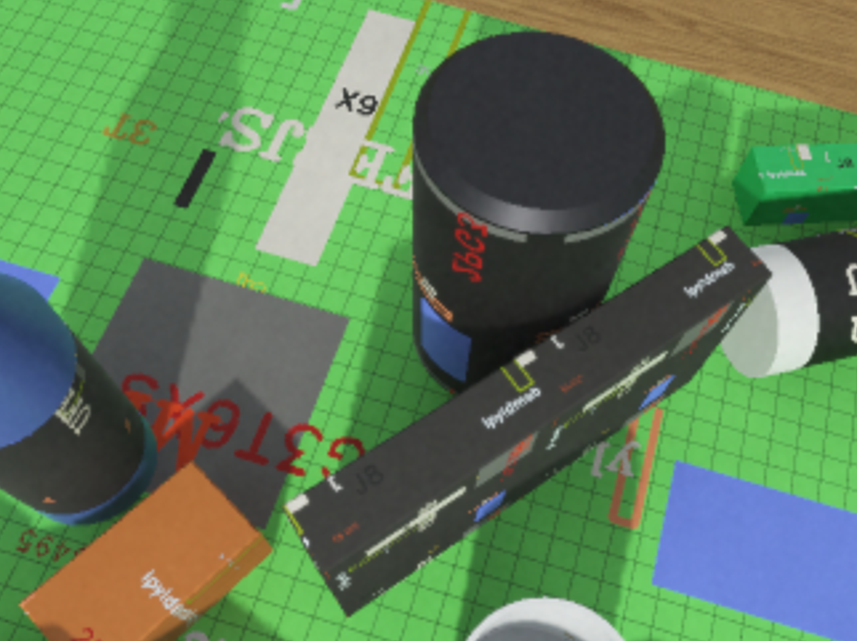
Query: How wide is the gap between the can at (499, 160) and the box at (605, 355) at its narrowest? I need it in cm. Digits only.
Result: 0.5
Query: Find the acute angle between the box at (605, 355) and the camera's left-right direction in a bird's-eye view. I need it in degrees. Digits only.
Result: 34
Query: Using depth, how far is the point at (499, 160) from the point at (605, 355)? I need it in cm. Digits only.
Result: 6.2
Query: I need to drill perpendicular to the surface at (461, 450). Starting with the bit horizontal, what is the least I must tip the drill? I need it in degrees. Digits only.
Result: 90
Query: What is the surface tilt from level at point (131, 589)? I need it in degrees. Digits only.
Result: 0
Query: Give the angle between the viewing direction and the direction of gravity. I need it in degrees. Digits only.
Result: 28
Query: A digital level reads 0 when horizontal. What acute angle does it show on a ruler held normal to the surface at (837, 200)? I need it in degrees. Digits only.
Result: 2
